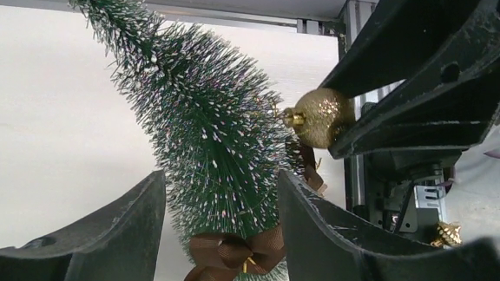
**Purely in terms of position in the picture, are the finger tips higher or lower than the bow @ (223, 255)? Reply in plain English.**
In the picture, the finger tips appear higher than the bow @ (223, 255).

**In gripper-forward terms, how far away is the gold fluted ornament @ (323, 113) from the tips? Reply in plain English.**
Looks like 53 mm.

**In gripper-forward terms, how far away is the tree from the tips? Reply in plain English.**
Looks like 40 mm.

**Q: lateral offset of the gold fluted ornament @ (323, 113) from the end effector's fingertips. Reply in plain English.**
Looks like 59 mm to the right.

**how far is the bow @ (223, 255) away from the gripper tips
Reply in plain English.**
It measures 71 mm.

